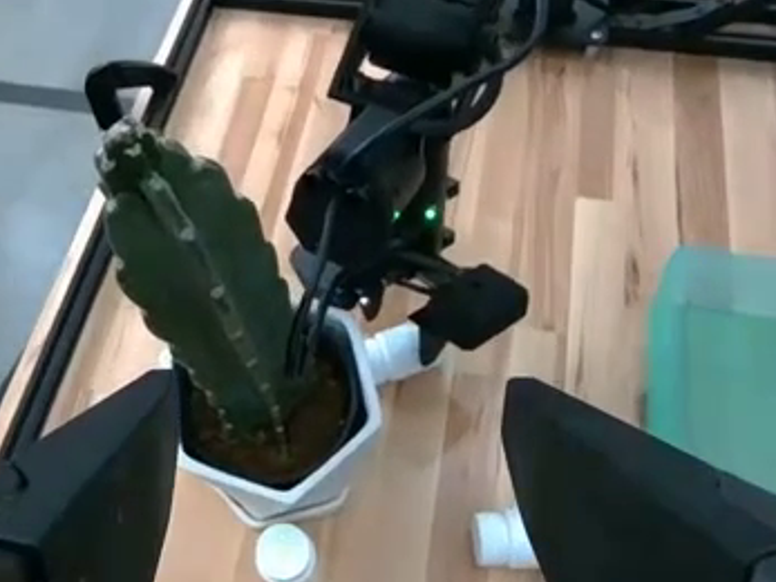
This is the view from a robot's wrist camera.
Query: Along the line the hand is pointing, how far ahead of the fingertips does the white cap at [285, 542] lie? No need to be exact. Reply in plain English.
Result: The white cap at [285, 542] is 29cm ahead.
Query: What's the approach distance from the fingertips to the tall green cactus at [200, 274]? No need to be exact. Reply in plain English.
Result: About 19cm, forward only.
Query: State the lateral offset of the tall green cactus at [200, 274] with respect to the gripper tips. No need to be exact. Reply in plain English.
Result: 5cm to the left or so.
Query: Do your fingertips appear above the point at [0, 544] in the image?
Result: Yes.
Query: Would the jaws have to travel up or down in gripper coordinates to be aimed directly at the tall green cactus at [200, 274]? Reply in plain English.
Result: It's down in the gripper's frame.
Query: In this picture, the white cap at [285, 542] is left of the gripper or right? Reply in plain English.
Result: The white cap at [285, 542]? left.
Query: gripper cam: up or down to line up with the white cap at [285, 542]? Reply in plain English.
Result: Down, as the camera sees it.
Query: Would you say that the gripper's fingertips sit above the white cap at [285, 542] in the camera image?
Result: Yes.
